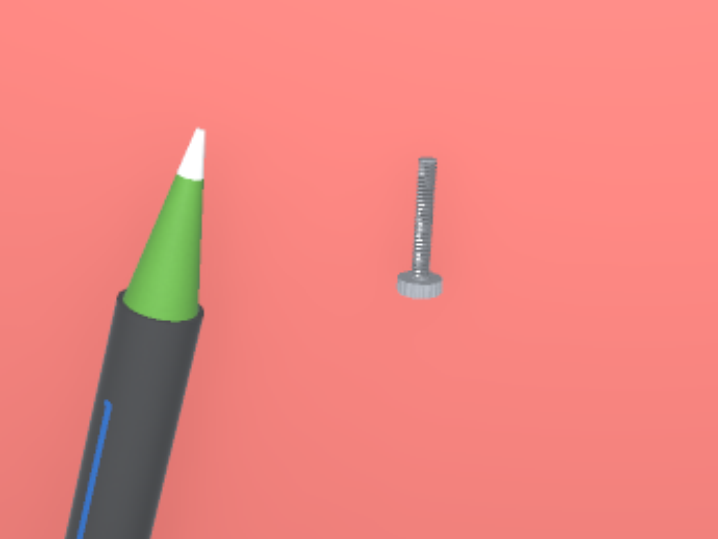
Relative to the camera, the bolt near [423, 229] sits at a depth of 20 cm.
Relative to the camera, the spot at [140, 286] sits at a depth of 20 cm.
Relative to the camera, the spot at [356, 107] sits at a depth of 20 cm.
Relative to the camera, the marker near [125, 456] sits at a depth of 21 cm.
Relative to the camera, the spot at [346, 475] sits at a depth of 22 cm.
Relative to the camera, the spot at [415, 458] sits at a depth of 22 cm.
